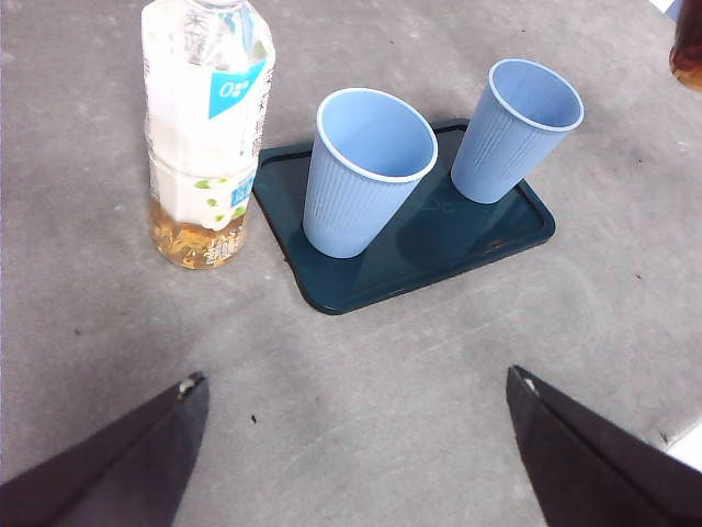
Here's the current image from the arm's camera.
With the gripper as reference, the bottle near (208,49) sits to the left.
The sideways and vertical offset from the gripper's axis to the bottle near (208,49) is 6.9 centimeters left and 8.3 centimeters up.
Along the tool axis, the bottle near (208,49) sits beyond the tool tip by 14.2 centimeters.
